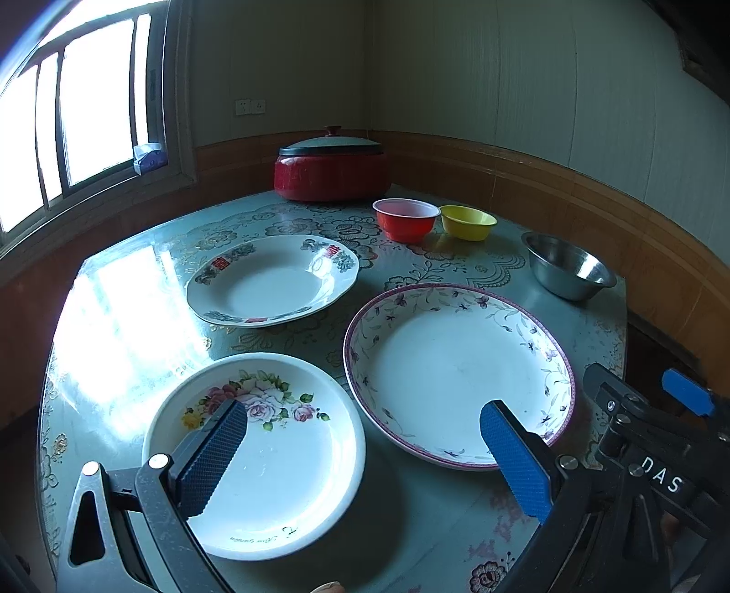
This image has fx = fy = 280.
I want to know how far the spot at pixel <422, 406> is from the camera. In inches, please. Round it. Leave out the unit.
8

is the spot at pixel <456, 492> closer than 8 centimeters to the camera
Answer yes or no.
no

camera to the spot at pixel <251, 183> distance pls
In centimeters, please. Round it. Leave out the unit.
127

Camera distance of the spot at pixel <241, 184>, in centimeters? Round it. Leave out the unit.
124

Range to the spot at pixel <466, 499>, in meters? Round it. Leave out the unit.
0.15

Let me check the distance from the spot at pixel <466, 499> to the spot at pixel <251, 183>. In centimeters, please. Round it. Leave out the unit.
155

